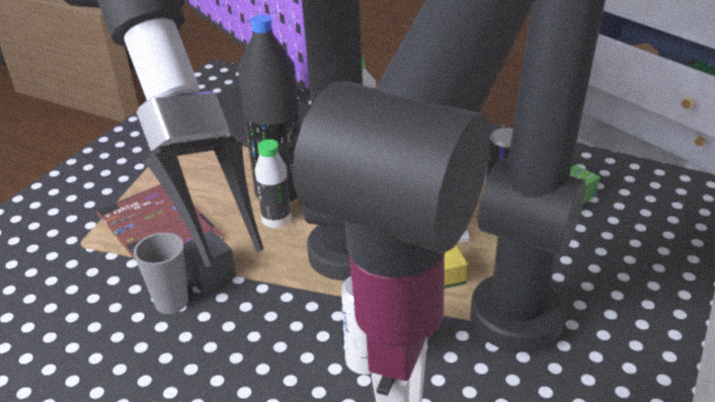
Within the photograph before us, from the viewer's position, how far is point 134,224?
120.1 cm

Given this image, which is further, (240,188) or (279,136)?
(279,136)

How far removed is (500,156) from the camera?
114.6 centimetres

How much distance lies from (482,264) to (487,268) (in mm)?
11

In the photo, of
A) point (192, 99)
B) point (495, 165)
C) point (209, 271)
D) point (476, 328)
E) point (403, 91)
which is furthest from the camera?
point (209, 271)

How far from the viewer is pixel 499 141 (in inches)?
44.82

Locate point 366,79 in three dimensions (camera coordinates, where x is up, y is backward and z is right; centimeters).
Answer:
(21.9, -133.8, 1.5)

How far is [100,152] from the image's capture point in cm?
139.6

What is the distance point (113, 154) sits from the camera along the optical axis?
1.389m

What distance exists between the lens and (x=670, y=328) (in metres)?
1.008

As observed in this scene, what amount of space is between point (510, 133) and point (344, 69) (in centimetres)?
36.5

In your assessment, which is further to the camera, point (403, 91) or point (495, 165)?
point (495, 165)

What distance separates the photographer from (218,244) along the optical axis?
108.1 cm

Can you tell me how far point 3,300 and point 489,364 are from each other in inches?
27.59

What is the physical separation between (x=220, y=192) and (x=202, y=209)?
5.1 centimetres

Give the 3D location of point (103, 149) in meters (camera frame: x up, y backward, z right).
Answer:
(0.098, -1.404, -0.479)

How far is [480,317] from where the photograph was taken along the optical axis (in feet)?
3.230
